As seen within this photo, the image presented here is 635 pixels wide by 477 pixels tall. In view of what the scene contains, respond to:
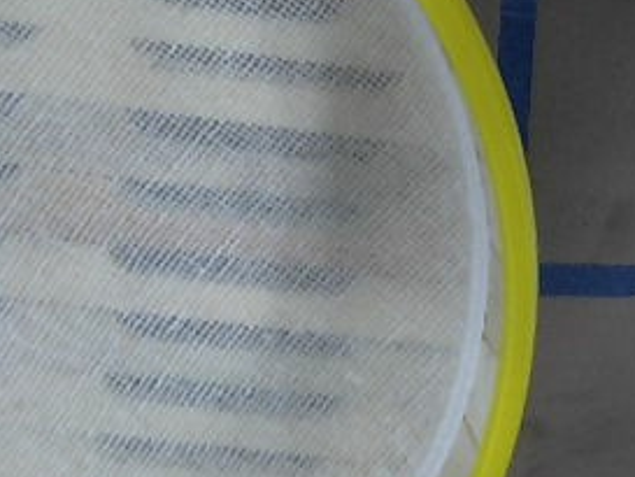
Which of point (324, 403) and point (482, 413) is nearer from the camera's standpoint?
point (482, 413)

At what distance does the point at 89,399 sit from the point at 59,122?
0.058 meters

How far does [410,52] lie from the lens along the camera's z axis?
19.8 centimetres

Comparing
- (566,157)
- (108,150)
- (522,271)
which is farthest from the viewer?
(566,157)

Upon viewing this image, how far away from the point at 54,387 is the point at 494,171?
105 mm

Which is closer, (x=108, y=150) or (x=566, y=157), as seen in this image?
(x=108, y=150)

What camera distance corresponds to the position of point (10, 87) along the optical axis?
0.207 meters

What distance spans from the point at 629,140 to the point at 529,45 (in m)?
0.041

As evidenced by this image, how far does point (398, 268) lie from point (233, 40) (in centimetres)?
5.6

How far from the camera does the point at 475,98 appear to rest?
0.174 m

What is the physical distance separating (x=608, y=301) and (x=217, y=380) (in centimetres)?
14.2

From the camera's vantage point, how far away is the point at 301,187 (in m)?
0.214

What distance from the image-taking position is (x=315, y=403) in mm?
228

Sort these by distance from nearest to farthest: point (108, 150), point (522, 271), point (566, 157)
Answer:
point (522, 271), point (108, 150), point (566, 157)

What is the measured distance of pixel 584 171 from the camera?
1.011ft

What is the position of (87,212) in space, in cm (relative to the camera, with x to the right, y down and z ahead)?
(-4.6, -0.5, 21.5)

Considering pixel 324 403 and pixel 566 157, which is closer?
pixel 324 403

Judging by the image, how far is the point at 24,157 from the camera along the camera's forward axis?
0.212 metres

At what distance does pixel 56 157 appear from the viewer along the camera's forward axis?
8.34 inches

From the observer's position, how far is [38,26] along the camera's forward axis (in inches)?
8.02

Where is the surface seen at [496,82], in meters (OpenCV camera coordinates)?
(0.029, -0.026, 0.175)

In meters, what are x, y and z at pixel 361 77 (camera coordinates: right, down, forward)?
(0.009, -0.031, 0.206)

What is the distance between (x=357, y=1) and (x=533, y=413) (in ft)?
0.566
